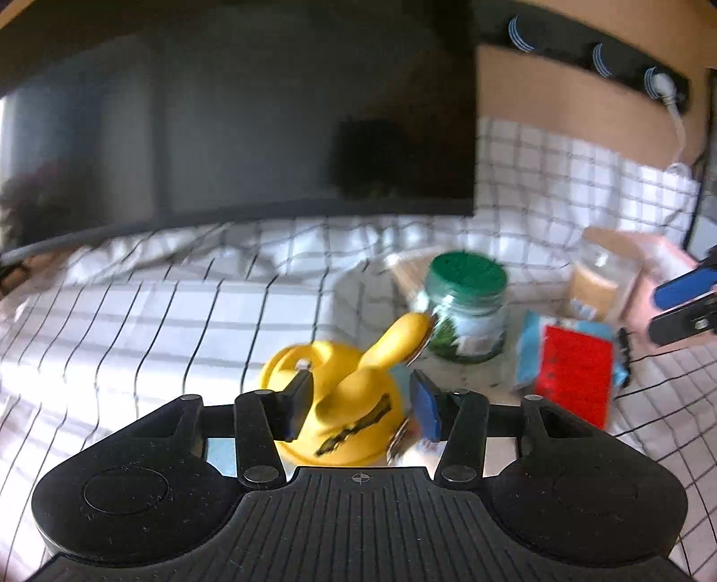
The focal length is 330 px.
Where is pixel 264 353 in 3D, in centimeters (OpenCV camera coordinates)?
(-7.0, 4.0, 23.6)

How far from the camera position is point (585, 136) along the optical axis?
0.401m

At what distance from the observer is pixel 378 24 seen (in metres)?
0.240

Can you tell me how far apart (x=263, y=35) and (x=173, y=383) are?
12.68 inches

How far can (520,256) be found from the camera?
41.0 centimetres

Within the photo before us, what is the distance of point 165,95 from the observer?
25.9 centimetres

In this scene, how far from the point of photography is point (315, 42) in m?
0.249

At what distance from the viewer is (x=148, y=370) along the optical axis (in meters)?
0.220

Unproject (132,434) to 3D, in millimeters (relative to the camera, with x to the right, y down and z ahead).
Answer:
(-56, 34, 63)

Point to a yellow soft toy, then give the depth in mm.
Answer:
[345,403], 138 mm

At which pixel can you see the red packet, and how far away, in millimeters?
(576, 372), 206 millimeters

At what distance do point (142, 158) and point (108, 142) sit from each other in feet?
0.193

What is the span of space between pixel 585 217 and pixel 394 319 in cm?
36.8

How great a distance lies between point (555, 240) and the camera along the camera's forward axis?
1.394 ft

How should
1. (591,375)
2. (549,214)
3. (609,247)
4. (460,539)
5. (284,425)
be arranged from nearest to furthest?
1. (460,539)
2. (284,425)
3. (591,375)
4. (609,247)
5. (549,214)

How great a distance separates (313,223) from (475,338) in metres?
0.250

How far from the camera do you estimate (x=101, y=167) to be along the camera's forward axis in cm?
28.7

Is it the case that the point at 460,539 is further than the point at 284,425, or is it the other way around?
the point at 284,425
